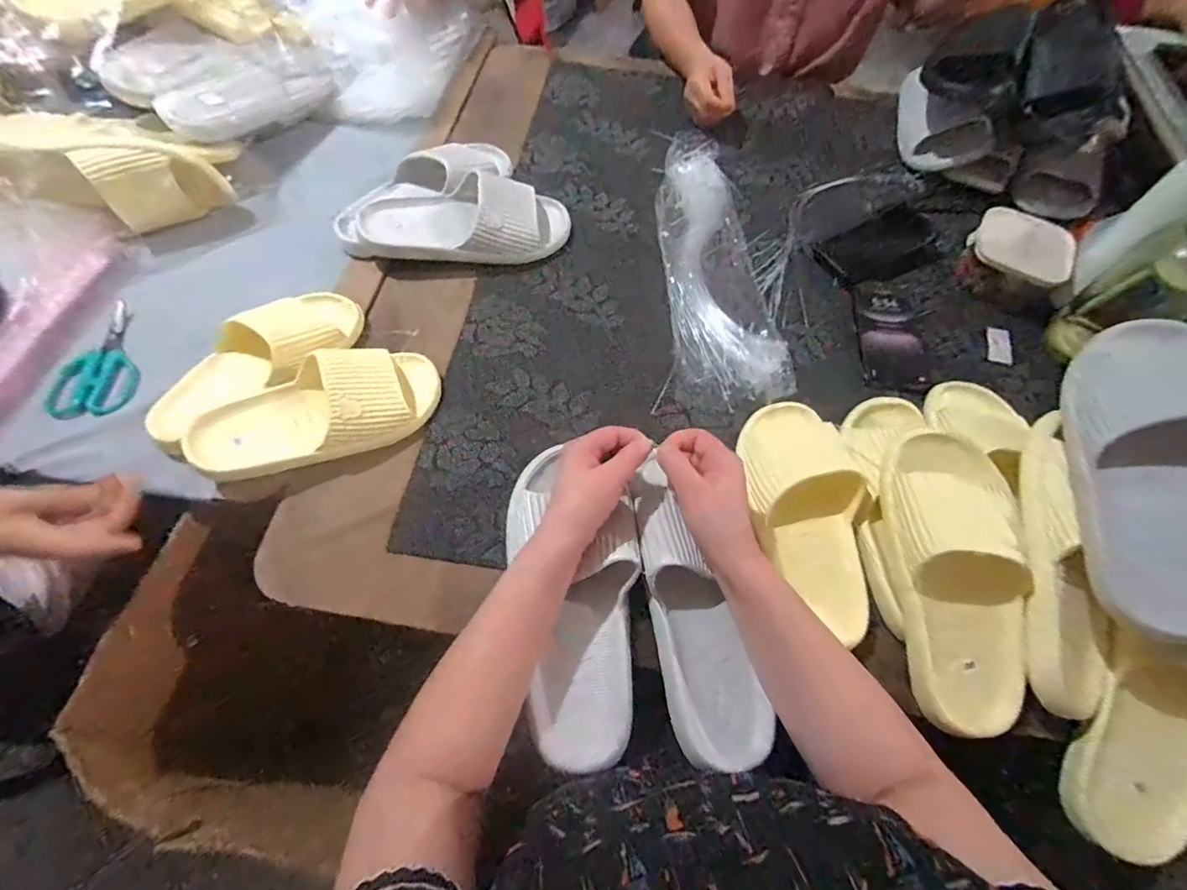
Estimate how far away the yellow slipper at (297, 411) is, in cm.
54.9
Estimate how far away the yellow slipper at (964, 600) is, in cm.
45.6
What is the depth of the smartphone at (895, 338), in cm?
65.4
